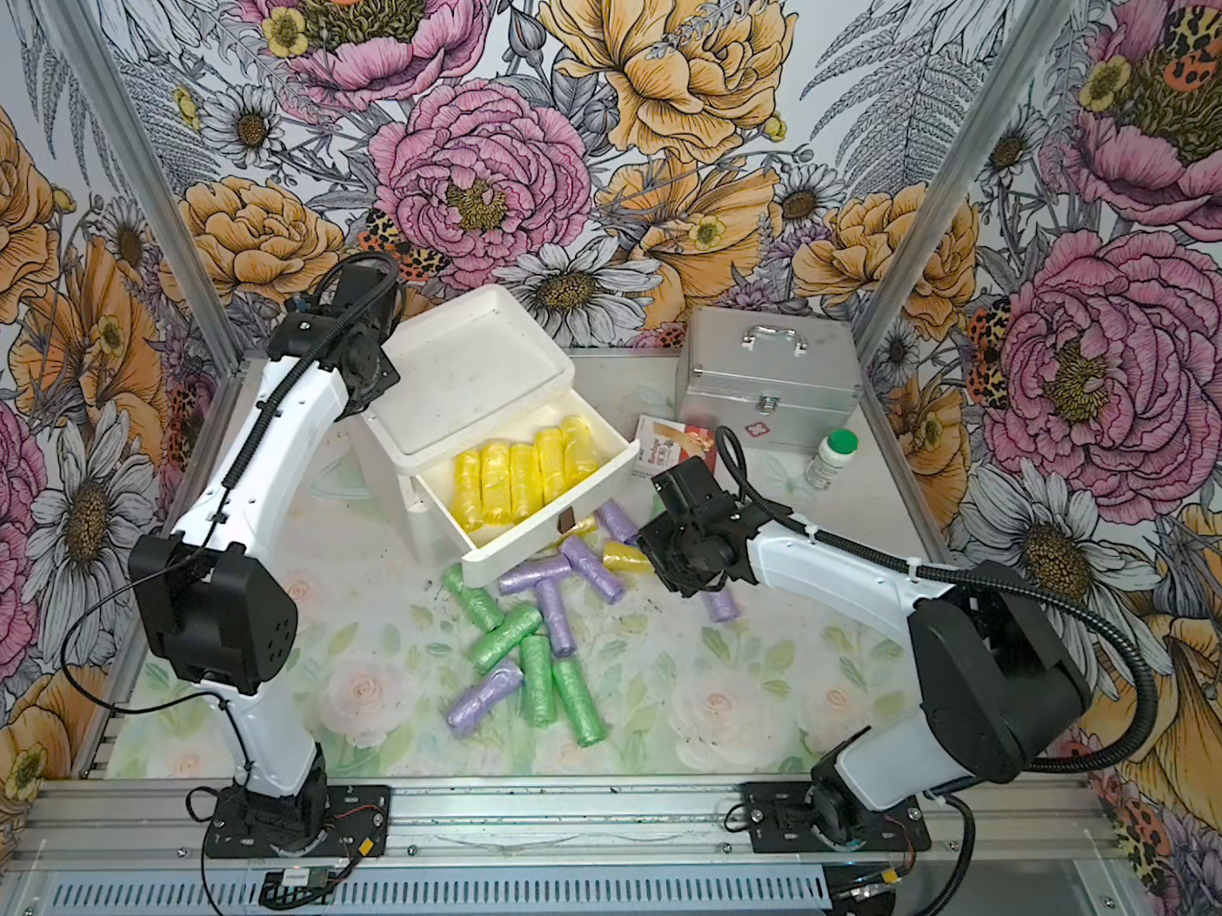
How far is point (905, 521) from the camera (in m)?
1.018
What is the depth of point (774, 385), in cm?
100.5
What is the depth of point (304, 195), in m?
1.027
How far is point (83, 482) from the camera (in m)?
0.861
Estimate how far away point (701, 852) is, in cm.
74.5
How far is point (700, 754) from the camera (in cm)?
80.4
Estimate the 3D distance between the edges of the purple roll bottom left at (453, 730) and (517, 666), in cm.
10.7
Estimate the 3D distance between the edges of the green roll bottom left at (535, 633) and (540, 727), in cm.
11.2
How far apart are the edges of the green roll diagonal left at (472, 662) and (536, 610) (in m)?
0.106
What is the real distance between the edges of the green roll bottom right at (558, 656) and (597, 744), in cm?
10.9
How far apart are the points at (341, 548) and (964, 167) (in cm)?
107.5
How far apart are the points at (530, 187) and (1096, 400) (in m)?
0.776
